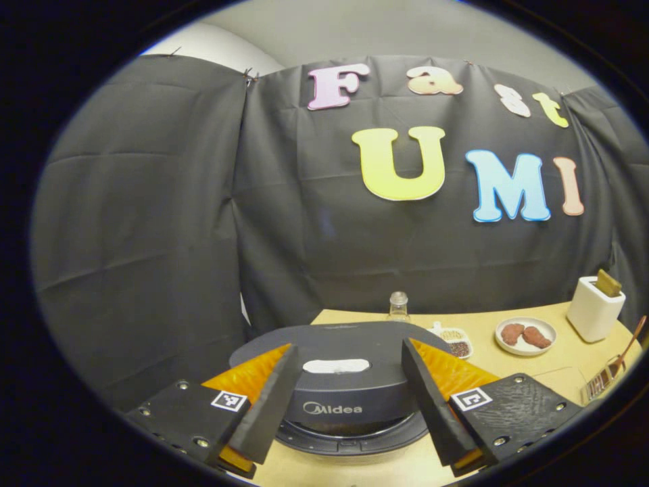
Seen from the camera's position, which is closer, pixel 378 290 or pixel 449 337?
pixel 449 337

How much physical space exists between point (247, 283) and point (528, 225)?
4.039 ft

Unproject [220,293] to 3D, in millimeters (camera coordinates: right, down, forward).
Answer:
(-444, 232, 810)

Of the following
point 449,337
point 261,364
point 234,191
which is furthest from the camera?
point 234,191

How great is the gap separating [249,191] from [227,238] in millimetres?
252

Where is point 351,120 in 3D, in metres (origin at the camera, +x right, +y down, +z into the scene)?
(0.092, -0.569, 0.738)

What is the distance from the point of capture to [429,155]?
0.646m

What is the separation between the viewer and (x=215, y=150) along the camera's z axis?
2.661 feet

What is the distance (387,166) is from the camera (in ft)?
2.292

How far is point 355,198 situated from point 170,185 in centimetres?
71.2

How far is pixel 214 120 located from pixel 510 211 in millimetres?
1353

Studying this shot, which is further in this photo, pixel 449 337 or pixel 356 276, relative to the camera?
pixel 356 276

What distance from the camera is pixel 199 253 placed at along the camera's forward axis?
74.9 centimetres

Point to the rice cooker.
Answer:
[345,392]

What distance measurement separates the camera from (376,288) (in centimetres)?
76.8

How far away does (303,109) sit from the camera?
0.796 metres

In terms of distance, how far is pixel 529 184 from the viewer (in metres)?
0.526

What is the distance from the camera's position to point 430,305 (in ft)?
2.335
